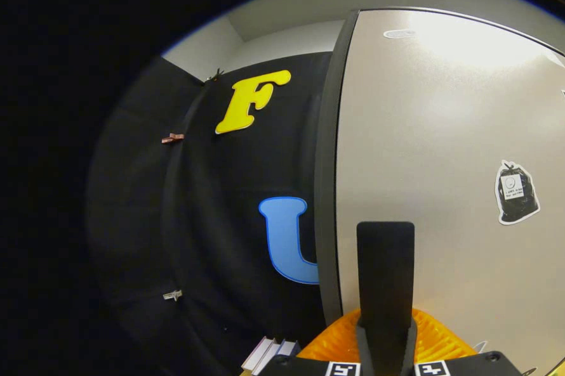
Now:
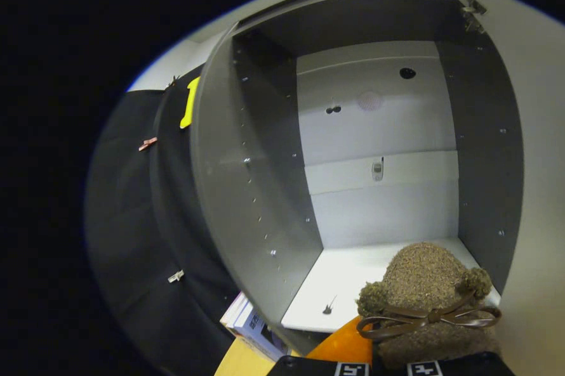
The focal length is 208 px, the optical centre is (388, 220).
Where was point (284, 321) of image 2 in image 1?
hidden
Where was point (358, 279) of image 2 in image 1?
hidden
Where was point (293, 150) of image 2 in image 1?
hidden
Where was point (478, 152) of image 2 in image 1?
hidden
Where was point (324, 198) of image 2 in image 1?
hidden
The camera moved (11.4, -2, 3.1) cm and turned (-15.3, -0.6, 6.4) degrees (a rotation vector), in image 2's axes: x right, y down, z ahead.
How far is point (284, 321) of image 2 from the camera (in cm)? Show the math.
In image 1: hidden, so can't triangulate
Depth ≈ 25.8 cm
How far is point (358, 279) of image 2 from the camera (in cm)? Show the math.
In image 1: hidden, so can't triangulate
Depth ≈ 37.5 cm
